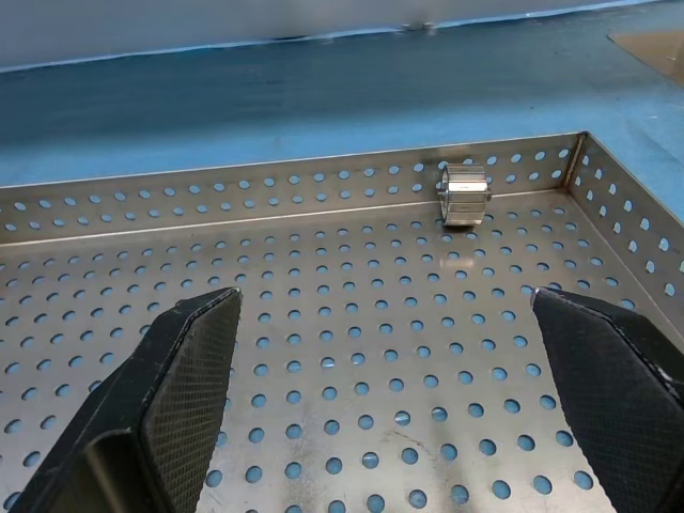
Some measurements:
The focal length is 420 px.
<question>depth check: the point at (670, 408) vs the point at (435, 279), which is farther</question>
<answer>The point at (435, 279) is the more distant one.</answer>
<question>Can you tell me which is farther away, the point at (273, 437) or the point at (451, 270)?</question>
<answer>That would be the point at (451, 270).</answer>
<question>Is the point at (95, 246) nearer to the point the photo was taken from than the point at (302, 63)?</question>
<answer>Yes</answer>
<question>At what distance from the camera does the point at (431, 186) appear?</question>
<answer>Estimated at 26.4 centimeters.</answer>
